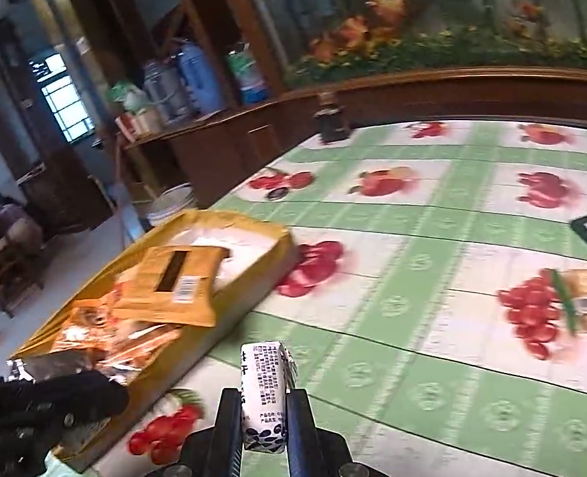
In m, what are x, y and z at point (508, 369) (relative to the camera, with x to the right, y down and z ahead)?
(0.138, 0.076, 0.204)

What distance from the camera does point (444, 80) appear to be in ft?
3.701

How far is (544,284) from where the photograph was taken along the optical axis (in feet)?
0.822

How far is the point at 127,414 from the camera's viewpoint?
0.821ft

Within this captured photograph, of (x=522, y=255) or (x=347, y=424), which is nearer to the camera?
(x=347, y=424)

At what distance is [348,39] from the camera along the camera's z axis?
1275 mm

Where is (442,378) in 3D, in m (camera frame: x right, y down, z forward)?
(0.096, 0.084, 0.216)

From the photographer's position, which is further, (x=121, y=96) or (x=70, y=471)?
(x=121, y=96)

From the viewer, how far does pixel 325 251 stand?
38.2 cm

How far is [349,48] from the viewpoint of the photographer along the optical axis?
129.7 cm

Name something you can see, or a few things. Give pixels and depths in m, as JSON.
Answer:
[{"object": "bench", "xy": [437, 370], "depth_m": 0.223}, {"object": "yellow bag", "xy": [193, 271], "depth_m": 0.302}]

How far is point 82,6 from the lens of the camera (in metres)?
1.698

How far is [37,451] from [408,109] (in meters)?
1.376

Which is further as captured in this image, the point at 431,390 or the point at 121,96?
the point at 121,96

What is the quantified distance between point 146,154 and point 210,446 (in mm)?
2265

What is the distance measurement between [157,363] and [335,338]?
0.449 feet

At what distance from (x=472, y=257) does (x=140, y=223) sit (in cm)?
259.3

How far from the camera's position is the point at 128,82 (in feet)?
6.228
